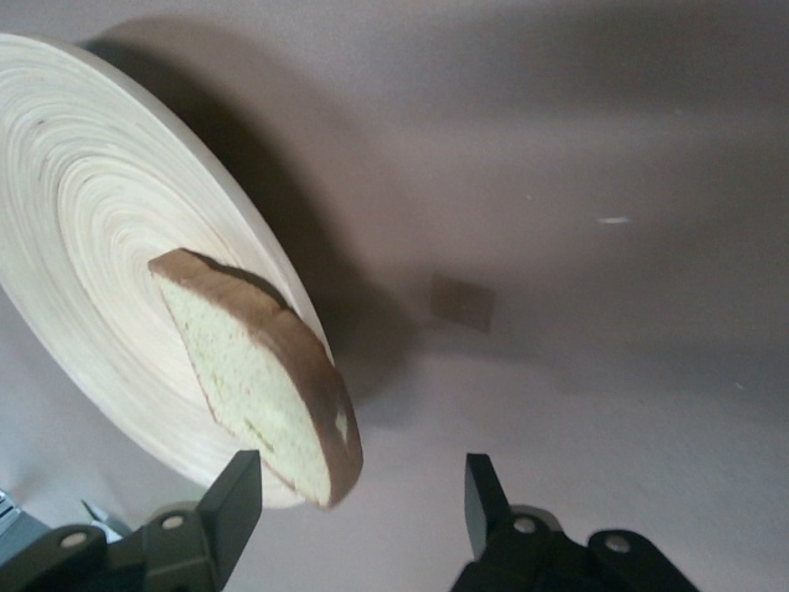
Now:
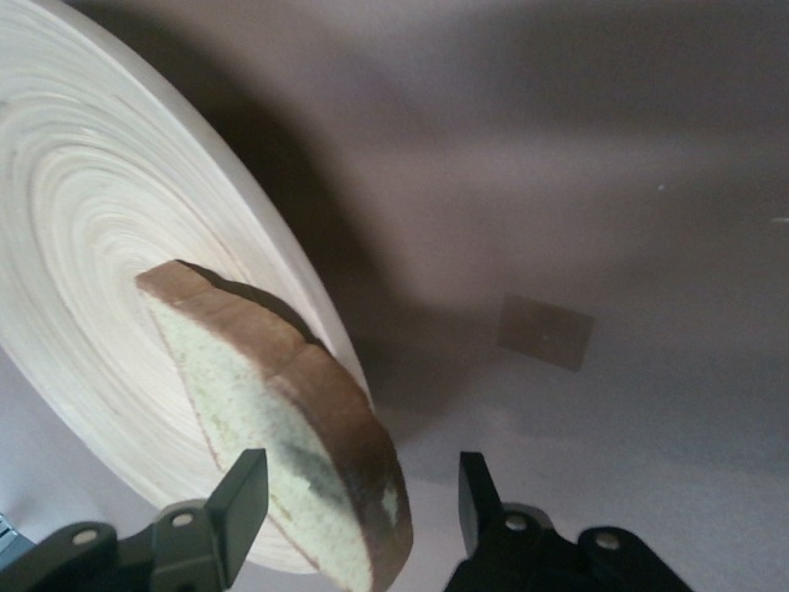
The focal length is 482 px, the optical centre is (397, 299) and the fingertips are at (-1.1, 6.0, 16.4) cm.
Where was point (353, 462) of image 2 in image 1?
[314, 393]
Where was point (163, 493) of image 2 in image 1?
[167, 449]
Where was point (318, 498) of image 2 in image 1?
[290, 425]
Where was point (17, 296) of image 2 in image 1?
[41, 278]
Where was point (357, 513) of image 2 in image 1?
[317, 430]
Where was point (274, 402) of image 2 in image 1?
[258, 352]
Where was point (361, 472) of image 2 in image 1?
[319, 400]
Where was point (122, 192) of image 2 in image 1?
[136, 194]
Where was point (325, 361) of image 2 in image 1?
[295, 322]
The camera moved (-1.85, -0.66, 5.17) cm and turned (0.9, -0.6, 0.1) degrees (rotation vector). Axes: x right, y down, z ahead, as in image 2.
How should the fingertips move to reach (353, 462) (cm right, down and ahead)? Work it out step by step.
In image 1: (314, 393)
Lens distortion: small
With the camera's turn undone = (314, 393) rotated by (-0.9, 0.6, -0.1) degrees = (319, 401)
Shift in y = 401 - 462 = -61 px
Pixels from centre = 401 - 299 = 102 px
Depth = (focal length × move down - pixels from centre × move ahead) / shift = (482 × (-0.66) - 102 × 5.17) / (-61) = (-318.12 - 527.34) / (-61) = -845.46 / (-61) = 13.9 cm
Right of the camera = (x - centre x) × depth / focal length = (353 - 397) × 13.9 / 482 = -1.3 cm
Down from the camera = (y - centre y) × depth / focal length = (462 - 299) × 13.9 / 482 = 4.7 cm
From the fingertips = (right, down, depth) - fingertips = (-1.3, 4.7, 13.9) - (-1.1, 6.0, 16.4) = (-0.2, -1.3, -2.5) cm
Is that point where the fingertips would close? maybe
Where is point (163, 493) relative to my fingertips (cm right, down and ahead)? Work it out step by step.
In image 1: (167, 449)
Lens distortion: small
With the camera's turn undone = (167, 449) rotated by (-0.9, 0.6, -0.1) degrees = (172, 457)
Shift in y = 457 - 493 = -36 px
Pixels from centre = 457 - 299 = 158 px
Depth = (focal length × move down - pixels from centre × move ahead) / shift = (482 × (-0.66) - 158 × 5.17) / (-36) = (-318.12 - 816.86) / (-36) = -1134.98 / (-36) = 31.5 cm
Right of the camera ≈ -15.5 cm
Down from the camera ≈ 12.8 cm
From the fingertips = (right, down, depth) - fingertips = (-15.5, 12.8, 31.5) - (-1.1, 6.0, 16.4) = (-14.4, 6.8, 15.1) cm
Is that point where the fingertips would close? no
